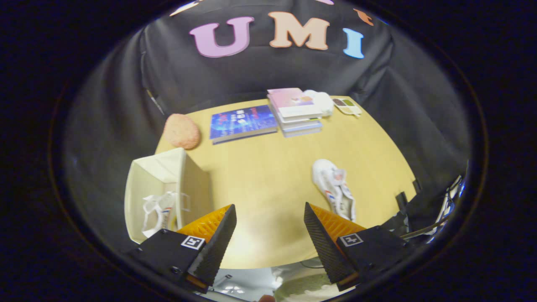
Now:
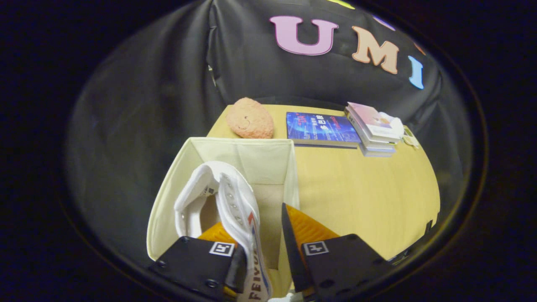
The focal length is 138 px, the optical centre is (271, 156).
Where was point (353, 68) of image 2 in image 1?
[276, 55]
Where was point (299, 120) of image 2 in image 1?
[220, 120]
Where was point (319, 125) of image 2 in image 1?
[237, 120]
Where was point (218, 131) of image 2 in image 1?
[164, 145]
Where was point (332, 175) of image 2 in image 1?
[248, 162]
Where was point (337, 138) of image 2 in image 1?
[253, 127]
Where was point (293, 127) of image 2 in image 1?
[214, 128]
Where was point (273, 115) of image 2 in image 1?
[202, 120]
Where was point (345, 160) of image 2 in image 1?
[263, 145]
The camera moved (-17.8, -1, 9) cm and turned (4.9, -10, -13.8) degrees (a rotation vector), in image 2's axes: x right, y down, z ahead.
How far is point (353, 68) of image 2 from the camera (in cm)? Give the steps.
Same point in image 1: (276, 55)
Lens distortion: too large to triangulate
Estimated depth ≈ 47.5 cm
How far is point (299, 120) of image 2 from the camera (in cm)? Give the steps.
Same point in image 1: (220, 120)
Lens distortion: too large to triangulate
Estimated depth ≈ 48.2 cm
